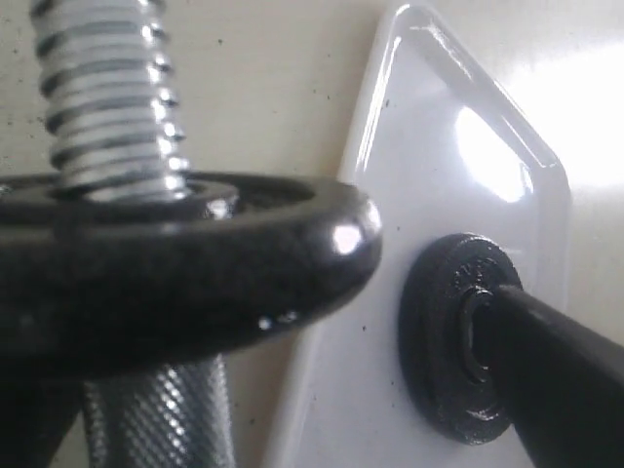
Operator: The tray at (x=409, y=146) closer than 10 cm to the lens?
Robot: no
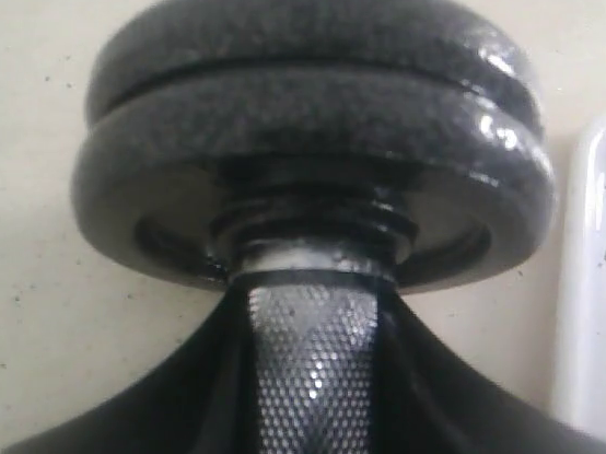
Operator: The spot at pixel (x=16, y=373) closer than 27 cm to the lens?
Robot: yes
